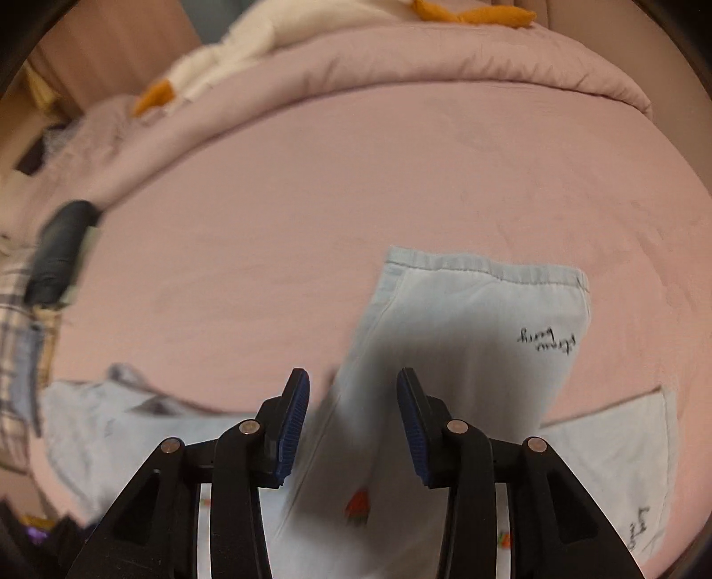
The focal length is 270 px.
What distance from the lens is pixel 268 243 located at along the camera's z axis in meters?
0.199

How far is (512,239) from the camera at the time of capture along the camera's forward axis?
153mm

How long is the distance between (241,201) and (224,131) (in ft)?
0.599

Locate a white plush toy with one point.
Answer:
[266,26]

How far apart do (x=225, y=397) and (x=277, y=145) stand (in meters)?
0.261

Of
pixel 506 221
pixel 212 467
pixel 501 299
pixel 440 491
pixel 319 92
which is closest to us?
pixel 212 467

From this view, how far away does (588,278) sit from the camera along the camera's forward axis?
0.129m

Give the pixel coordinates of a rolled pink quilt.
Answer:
[400,56]

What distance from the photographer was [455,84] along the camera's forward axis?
0.806 feet

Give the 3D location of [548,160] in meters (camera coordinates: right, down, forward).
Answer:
(0.168, -0.127, 0.172)

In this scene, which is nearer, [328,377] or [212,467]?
[212,467]

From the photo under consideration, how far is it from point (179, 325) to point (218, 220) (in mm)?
106

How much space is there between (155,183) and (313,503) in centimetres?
48.9

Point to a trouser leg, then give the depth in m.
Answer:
(468, 337), 0.134 m

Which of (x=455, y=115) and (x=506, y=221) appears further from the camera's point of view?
(x=455, y=115)

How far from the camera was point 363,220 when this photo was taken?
186 mm

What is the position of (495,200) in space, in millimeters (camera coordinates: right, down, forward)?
(98, -75, 168)

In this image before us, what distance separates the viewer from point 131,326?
0.208 meters

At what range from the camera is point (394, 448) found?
0.399 feet

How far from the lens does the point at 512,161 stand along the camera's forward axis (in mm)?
179
